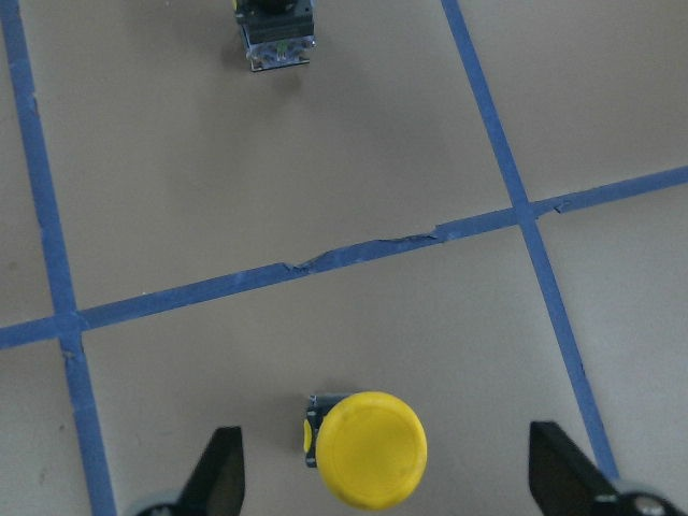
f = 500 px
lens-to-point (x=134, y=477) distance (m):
0.23
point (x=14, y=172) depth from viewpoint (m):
0.24
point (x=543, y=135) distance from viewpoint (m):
0.29
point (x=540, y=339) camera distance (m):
0.26
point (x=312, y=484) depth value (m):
0.24
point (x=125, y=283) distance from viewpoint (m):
0.24
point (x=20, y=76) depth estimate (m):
0.25
